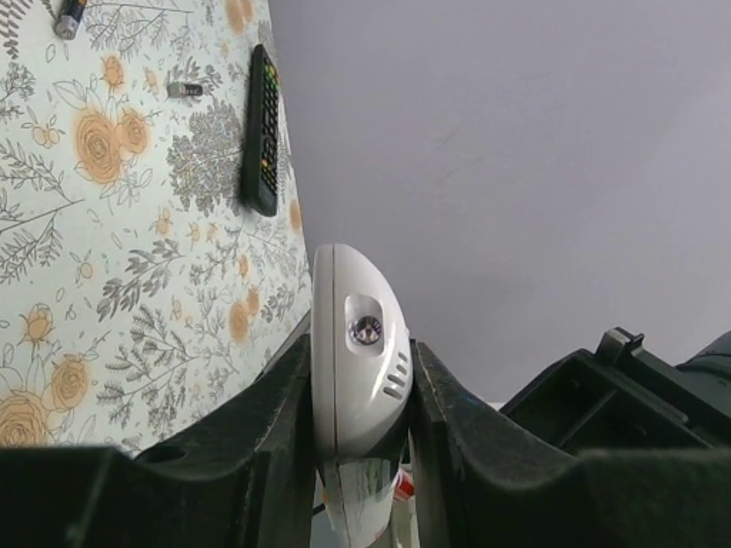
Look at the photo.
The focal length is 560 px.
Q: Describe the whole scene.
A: A surface with orange flowers and grey leaves fills the left side, with a black remote and small cylindrical items lying on it. A plain pale grey area takes up much of the right side. In the foreground, dark gripper fingers hold a smooth white object with a round metallic detail.
Q: How much distance separates the camera from pixel x=176, y=234, in mm? Use a full sentence.
A: The camera sees pixel x=176, y=234 at a depth of 423 mm.
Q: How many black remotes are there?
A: There is one black remote.
Q: Compared with the loose battery at x=72, y=9, is the point at x=360, y=343 farther from the camera?
A: No.
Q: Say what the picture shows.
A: A black gripper holds a white plastic object beside a flower-patterned surface with a black remote on it.
Q: nearer the camera? the black remote at x=263, y=129 or pixel x=676, y=231
Use a full sentence.
A: Of the black remote at x=263, y=129 and pixel x=676, y=231, the camera is closer to the black remote at x=263, y=129.
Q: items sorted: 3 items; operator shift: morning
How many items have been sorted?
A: 3 items
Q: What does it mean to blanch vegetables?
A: Boil briefly, then chill in ice water
